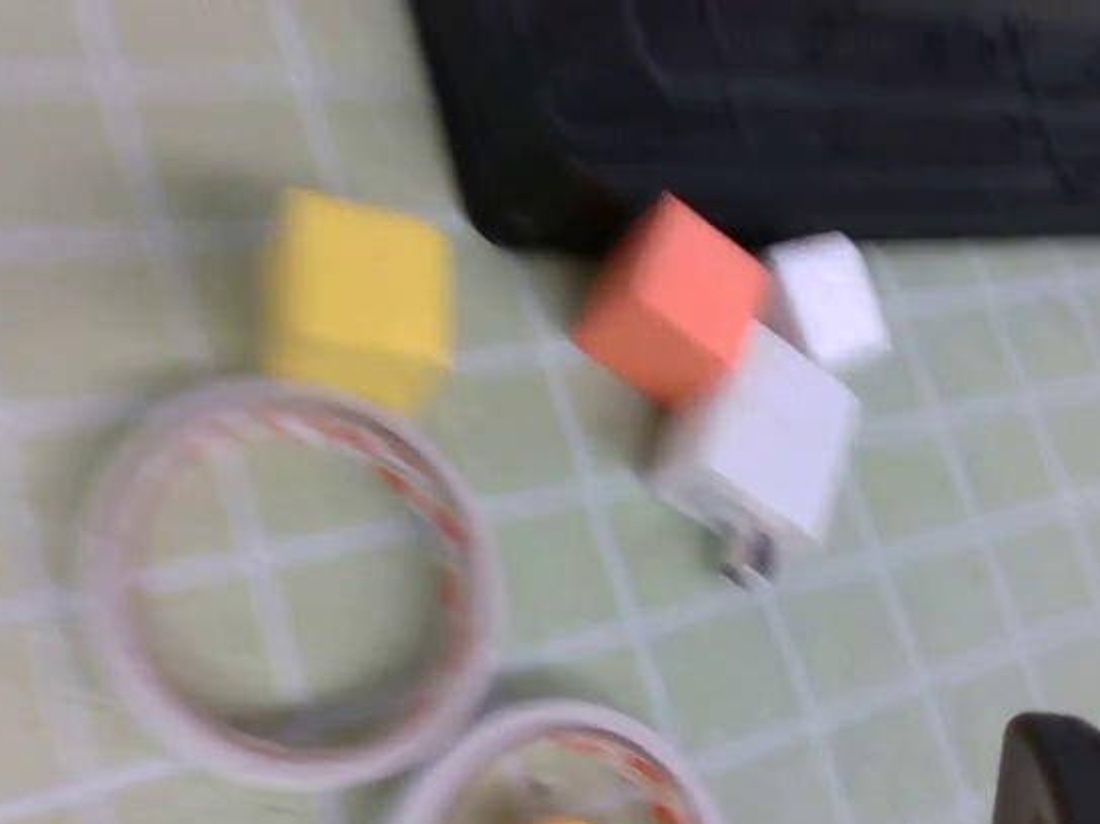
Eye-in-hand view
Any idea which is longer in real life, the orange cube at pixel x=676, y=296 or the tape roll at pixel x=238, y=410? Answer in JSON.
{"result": "tape roll"}
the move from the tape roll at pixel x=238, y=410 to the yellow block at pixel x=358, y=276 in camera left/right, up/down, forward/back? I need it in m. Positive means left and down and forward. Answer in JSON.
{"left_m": -0.028, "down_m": -0.032, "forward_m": 0.001}
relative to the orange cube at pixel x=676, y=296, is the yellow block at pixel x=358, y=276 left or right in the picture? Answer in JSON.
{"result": "left"}
